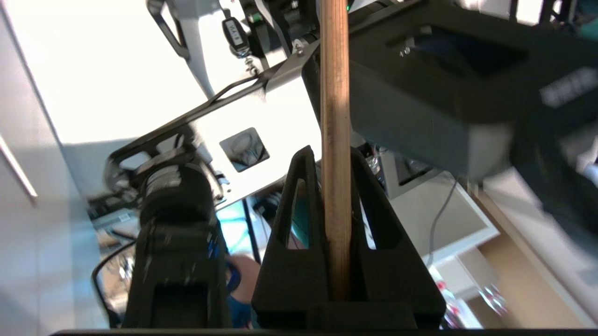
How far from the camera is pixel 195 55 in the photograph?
0.656 meters

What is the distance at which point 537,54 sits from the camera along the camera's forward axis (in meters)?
0.259

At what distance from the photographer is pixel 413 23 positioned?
35.9 cm

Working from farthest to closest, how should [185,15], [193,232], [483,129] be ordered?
[185,15] > [193,232] > [483,129]

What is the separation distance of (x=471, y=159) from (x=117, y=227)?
137.6 cm

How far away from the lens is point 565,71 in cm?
24.1

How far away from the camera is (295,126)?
16.04 inches

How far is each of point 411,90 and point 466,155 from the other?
77 millimetres

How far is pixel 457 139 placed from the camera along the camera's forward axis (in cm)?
24.2

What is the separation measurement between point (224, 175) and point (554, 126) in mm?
359

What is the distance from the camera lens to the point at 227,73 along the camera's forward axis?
0.698 meters

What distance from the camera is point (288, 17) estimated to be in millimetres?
637

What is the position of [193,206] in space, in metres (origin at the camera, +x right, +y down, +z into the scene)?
(-0.117, 0.039, 0.344)

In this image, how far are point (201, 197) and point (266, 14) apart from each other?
1.568 feet

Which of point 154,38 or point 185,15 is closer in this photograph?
point 185,15

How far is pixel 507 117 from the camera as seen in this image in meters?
0.226

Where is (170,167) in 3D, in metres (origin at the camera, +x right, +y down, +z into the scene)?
(-0.156, -0.004, 0.377)

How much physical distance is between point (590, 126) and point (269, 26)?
622 millimetres

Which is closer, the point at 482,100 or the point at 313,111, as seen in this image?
the point at 482,100

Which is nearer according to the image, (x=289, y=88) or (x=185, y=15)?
(x=289, y=88)

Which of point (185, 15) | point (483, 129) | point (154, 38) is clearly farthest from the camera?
point (154, 38)

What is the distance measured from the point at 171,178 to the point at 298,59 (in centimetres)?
22.1

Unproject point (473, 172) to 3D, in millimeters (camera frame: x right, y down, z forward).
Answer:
(143, 1, 246)
